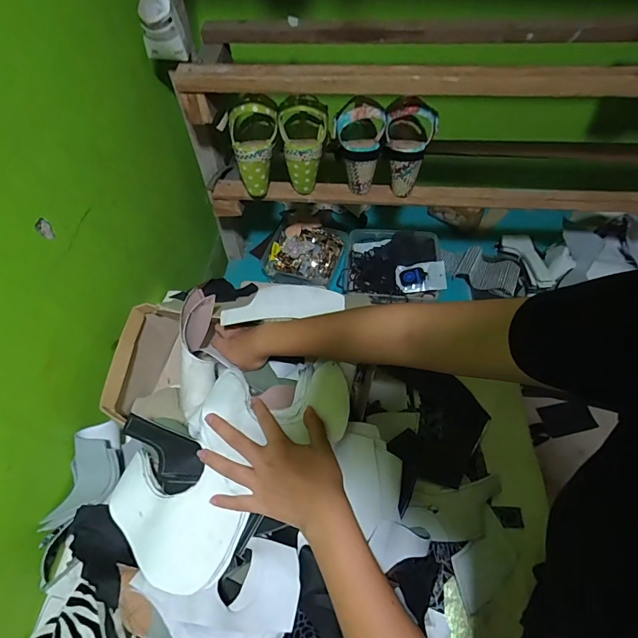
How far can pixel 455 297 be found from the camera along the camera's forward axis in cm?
91.6

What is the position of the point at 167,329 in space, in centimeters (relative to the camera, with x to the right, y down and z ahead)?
(-24.4, 1.8, 63.7)

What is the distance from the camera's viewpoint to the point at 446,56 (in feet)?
2.295

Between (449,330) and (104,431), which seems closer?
(449,330)

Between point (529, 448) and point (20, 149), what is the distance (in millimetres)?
700

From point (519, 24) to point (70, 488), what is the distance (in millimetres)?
920

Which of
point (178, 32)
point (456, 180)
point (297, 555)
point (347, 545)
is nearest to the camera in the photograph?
point (347, 545)

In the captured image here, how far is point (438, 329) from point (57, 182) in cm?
44.1

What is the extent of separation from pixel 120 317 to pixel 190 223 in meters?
0.298

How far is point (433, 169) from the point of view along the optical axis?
0.984 meters

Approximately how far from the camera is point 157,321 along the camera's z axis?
0.624 metres

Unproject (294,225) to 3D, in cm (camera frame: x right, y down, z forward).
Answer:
(-5.7, -21.8, 91.7)

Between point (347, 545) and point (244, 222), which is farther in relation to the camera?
point (244, 222)

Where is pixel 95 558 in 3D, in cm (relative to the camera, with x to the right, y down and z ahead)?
(-25.2, 27.0, 44.5)

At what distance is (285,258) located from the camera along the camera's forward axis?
876 mm

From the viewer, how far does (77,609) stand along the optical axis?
44.8 cm

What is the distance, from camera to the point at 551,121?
80.7 cm

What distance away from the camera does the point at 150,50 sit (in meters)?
0.570

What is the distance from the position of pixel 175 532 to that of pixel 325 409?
0.655 feet

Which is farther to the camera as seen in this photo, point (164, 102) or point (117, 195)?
point (164, 102)

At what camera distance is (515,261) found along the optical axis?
0.909 metres

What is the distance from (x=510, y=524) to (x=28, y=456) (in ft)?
1.882

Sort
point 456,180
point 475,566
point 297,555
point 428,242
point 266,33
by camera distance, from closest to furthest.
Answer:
point 297,555 → point 475,566 → point 266,33 → point 428,242 → point 456,180
